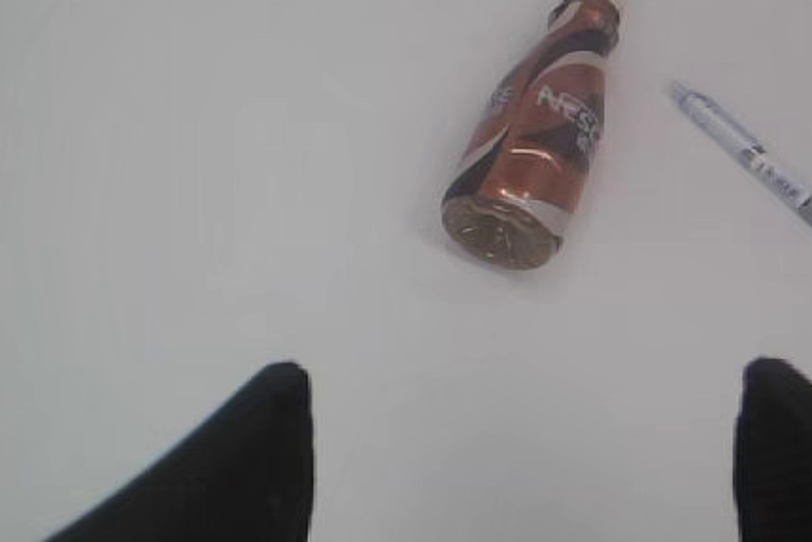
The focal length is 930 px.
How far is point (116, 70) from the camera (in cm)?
46.4
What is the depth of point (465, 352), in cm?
42.4
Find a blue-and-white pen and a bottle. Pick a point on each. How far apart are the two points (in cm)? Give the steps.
Blue-and-white pen: at (693, 104), depth ≈ 50.0 cm
Bottle: at (510, 203), depth ≈ 39.8 cm
Gap in the image plane ≈ 11.1 cm
Depth gap = 50.0 - 39.8 = 10.2 cm
Straight-line distance = √(gap in the image plane² + depth gap²) = √(11.1² + 10.2²) = 15.1 cm
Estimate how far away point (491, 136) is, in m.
0.418
